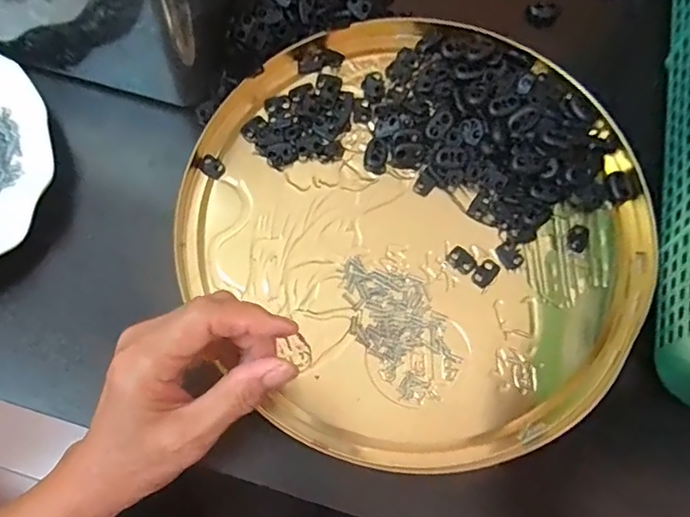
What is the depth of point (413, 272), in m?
0.345
